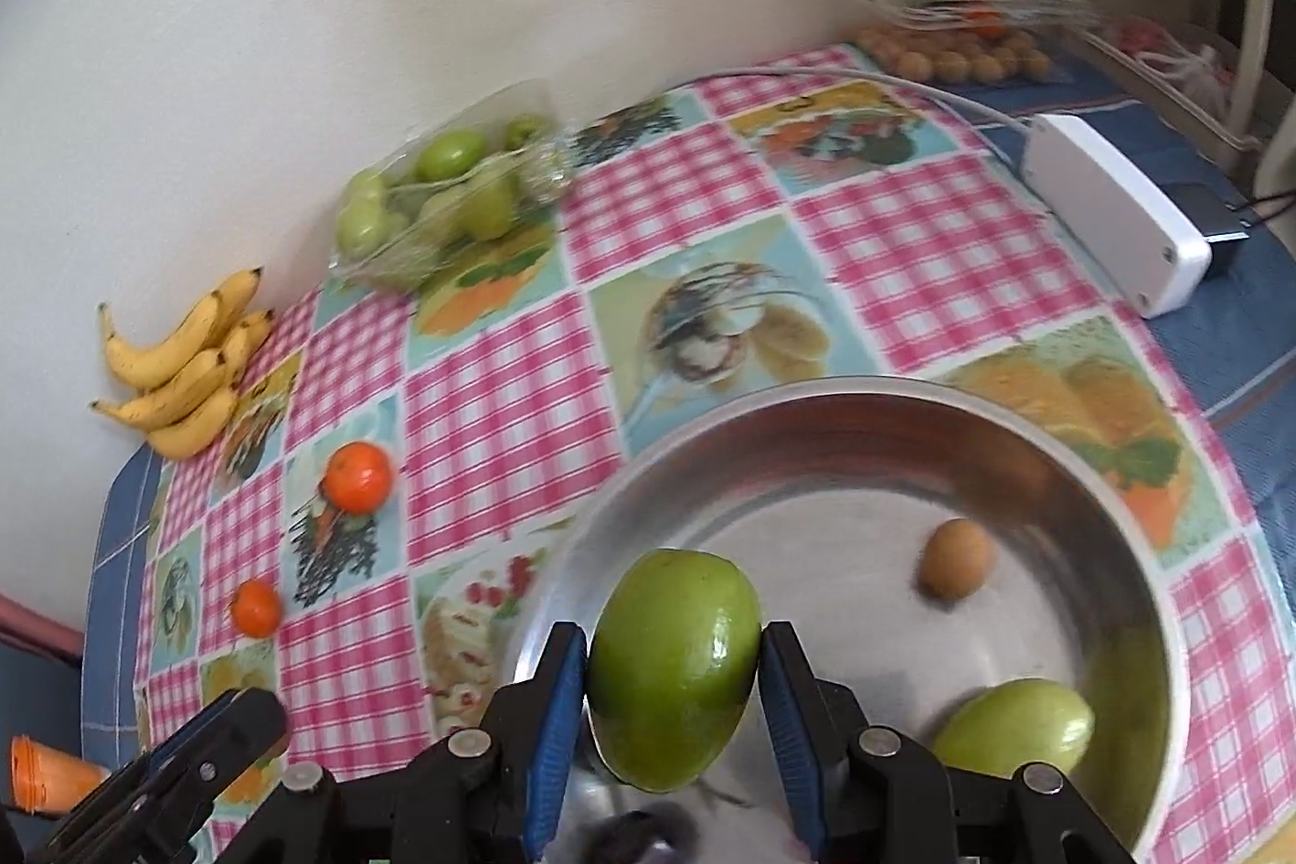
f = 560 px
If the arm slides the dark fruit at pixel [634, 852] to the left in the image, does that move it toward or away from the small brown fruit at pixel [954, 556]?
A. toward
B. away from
B

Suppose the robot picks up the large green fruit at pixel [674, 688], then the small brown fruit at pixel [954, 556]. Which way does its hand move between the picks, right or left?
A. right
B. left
A

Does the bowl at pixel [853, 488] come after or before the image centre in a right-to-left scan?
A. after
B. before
B

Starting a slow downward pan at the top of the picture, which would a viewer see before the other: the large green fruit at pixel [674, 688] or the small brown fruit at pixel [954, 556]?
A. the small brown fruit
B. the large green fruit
A

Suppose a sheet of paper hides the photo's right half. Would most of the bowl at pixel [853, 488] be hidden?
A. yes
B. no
A

